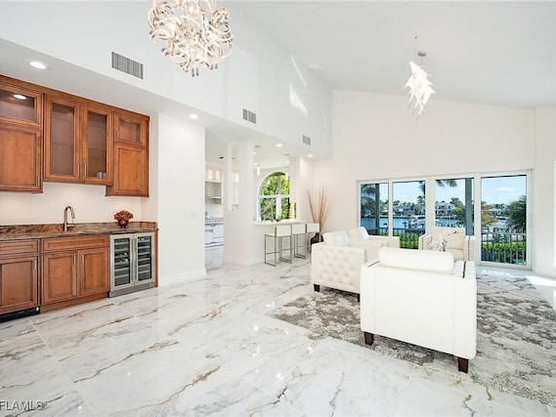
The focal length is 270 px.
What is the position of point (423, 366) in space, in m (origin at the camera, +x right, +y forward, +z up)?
(1.19, 2.18, -1.29)

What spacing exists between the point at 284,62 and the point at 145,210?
4386 mm

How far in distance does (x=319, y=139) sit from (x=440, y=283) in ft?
19.1

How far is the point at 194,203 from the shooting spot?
500 cm

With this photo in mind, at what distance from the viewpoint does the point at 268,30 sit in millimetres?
5535

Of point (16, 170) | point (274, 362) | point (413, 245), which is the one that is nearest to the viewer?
point (274, 362)

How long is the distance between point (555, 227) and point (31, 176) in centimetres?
843

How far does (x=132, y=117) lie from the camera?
14.6 feet

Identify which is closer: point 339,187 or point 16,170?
point 16,170

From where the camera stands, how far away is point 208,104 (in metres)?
4.44

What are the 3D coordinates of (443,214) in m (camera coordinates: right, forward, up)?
(3.94, 6.31, -0.14)

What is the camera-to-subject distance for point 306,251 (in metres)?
7.73

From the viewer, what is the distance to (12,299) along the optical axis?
3.17m

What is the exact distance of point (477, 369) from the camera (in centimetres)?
213

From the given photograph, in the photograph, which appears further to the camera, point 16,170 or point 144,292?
point 144,292

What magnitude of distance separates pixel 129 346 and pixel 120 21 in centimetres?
371

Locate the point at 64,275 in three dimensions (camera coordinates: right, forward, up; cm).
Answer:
(-268, 354, -85)

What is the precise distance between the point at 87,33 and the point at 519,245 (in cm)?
810

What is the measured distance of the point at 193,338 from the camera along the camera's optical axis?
273 centimetres

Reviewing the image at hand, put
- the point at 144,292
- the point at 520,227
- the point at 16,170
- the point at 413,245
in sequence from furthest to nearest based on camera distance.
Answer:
1. the point at 413,245
2. the point at 520,227
3. the point at 144,292
4. the point at 16,170

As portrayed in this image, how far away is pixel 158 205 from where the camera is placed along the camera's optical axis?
4.51 m

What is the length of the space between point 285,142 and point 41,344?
17.0 ft

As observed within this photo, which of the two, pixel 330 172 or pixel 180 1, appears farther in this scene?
pixel 330 172
